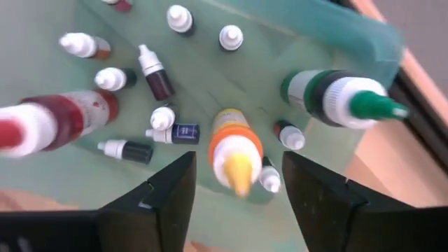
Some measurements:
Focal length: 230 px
Q1. Which way and how far, horizontally and vertically, to line the fingers up with the orange-capped bottle at (x=234, y=150), in meters?
A1. Left 0.004m, then up 0.000m

Q2. How far does the hand need to go straight ahead to be even with the orange-capped bottle at (x=234, y=150)?
A. 0.030m
B. 0.063m
C. 0.014m
A2. C

